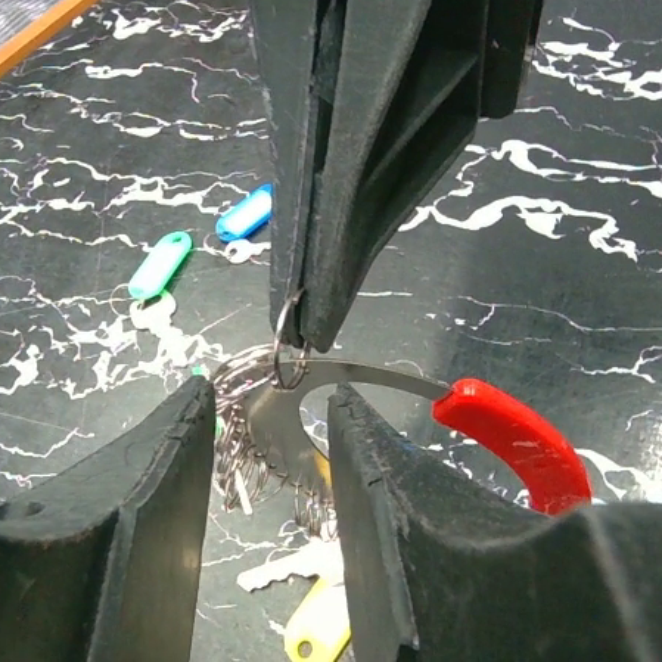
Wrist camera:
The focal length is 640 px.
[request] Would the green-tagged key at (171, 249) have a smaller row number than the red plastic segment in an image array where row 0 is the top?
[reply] yes
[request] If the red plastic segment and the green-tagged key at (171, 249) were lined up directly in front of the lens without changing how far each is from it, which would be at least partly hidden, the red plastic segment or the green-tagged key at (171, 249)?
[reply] the green-tagged key
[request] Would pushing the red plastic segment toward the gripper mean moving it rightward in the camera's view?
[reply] no
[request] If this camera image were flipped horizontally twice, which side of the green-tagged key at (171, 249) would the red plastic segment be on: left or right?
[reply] right
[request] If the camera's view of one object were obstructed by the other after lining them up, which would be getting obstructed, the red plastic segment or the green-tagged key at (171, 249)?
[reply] the green-tagged key
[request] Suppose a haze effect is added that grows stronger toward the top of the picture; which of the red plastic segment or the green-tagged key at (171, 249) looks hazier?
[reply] the green-tagged key
